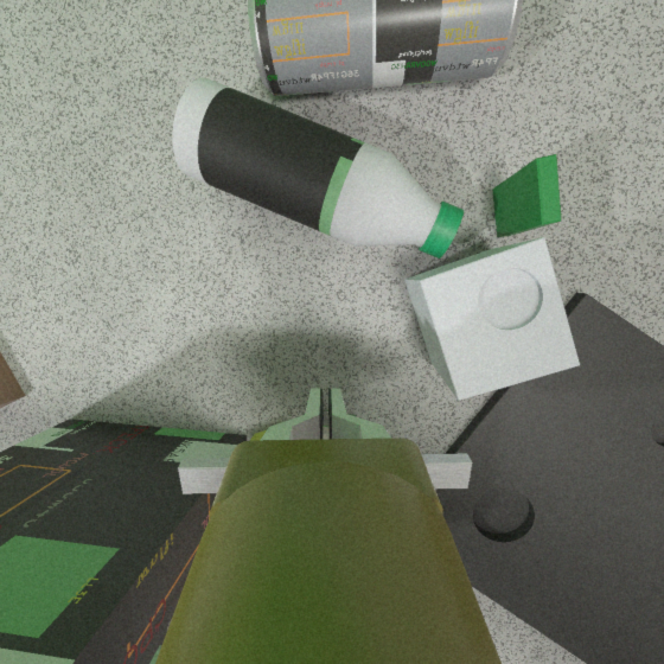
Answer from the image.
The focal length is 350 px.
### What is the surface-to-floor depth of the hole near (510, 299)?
0.4 centimeters.

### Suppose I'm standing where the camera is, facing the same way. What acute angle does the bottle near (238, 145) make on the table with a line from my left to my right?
23°.

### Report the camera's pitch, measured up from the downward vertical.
11°.

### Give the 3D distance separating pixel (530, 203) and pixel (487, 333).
7.1 centimeters.

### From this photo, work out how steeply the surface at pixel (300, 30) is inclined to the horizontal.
26°.

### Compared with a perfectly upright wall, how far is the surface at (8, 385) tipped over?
0°.

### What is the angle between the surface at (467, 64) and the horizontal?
76°.

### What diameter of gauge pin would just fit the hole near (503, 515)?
4.2 centimeters.

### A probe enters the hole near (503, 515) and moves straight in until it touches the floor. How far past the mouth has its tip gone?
0.9 centimeters.

